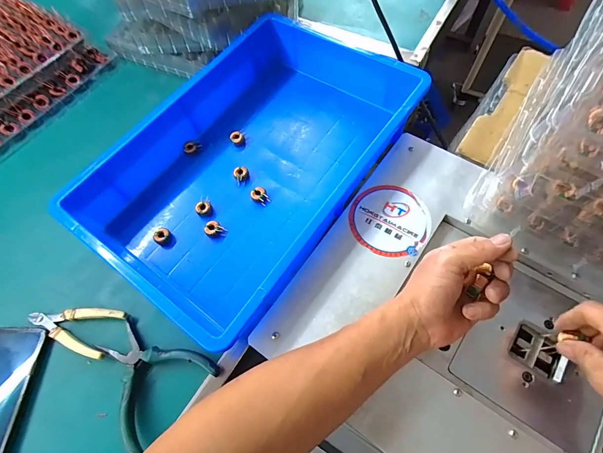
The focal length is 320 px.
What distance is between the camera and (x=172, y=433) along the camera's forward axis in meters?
0.256

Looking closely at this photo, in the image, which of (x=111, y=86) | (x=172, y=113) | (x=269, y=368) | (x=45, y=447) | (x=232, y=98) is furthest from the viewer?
(x=111, y=86)

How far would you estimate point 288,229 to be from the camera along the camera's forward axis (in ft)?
1.453

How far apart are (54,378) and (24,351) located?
5.6 centimetres

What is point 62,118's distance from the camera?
0.577 metres

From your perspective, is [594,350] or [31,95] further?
[31,95]

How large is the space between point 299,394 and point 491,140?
0.411 metres

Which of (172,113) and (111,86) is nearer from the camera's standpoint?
(172,113)

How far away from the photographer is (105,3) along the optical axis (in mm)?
621

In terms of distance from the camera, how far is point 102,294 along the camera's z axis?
0.416 meters

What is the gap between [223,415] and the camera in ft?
0.840

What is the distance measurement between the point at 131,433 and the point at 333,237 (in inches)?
12.04

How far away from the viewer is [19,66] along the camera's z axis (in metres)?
0.569

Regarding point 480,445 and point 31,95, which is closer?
point 480,445

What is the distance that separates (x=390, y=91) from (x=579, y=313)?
361 millimetres

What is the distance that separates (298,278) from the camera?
0.371m

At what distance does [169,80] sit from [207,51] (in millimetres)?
90

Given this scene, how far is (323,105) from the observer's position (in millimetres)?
539

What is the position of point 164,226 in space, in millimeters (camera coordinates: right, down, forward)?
(-188, 1, 447)

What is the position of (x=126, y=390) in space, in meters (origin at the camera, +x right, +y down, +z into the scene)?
(-0.190, 0.178, 0.350)

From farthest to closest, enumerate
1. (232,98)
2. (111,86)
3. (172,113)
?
(111,86)
(232,98)
(172,113)

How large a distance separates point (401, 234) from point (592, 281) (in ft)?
0.683

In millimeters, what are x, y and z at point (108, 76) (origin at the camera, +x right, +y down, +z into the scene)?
(-371, -289, 630)
